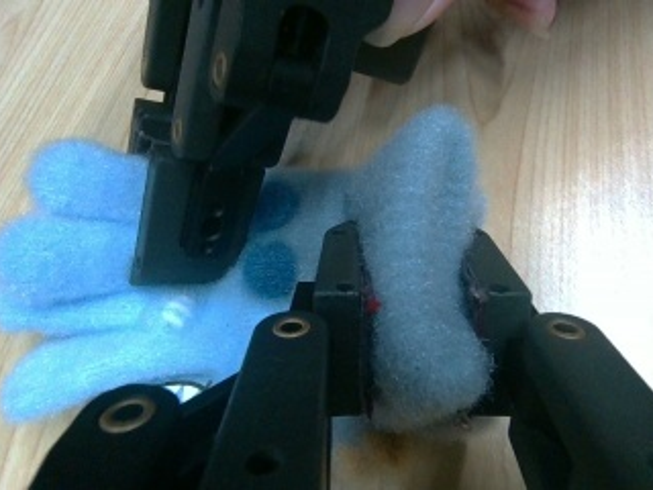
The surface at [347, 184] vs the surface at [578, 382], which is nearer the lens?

surface at [578, 382]

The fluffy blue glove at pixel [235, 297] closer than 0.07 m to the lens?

no

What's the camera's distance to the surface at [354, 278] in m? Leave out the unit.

0.077

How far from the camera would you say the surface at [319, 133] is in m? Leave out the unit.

0.146

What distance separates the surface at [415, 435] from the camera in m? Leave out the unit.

0.099

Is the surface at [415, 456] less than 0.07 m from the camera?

no

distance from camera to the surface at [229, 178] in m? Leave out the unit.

0.098

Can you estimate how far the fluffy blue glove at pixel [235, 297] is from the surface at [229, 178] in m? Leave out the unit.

0.027

